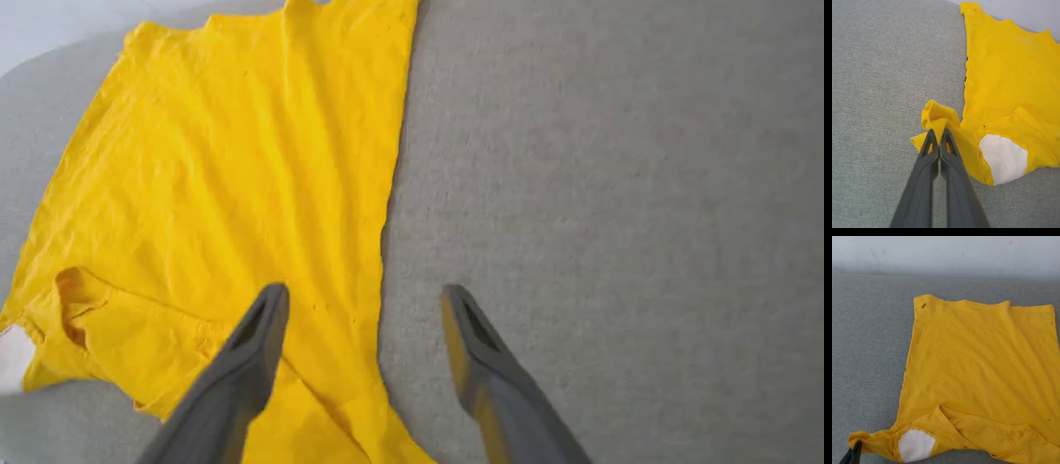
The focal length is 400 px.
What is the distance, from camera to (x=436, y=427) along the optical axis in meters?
0.197

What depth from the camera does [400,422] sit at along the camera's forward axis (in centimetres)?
19.1

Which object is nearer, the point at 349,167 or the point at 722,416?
the point at 722,416

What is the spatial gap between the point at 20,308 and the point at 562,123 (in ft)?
1.387

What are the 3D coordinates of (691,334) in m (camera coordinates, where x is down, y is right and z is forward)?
(0.046, 0.124, 0.189)

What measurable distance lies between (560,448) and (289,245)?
202 mm

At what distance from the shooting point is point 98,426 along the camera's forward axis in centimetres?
23.9

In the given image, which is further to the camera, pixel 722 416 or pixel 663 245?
pixel 663 245

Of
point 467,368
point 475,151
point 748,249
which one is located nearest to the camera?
point 467,368

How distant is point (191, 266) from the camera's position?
0.827 ft

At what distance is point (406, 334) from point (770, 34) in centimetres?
25.8

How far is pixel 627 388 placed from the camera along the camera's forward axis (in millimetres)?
186

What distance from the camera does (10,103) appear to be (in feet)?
1.516

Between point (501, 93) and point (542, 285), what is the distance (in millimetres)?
128

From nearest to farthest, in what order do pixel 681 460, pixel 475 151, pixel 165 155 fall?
pixel 681 460, pixel 475 151, pixel 165 155

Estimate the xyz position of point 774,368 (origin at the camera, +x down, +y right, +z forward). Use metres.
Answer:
(0.056, 0.150, 0.176)

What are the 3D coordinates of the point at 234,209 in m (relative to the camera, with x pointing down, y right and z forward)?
(-0.015, -0.120, 0.261)

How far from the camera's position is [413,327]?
0.214 m

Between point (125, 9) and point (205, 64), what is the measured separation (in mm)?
430

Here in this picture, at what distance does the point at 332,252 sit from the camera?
231 millimetres

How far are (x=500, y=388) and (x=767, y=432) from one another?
0.528ft

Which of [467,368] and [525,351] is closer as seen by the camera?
[467,368]

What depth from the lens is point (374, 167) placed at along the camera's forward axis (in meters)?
0.247
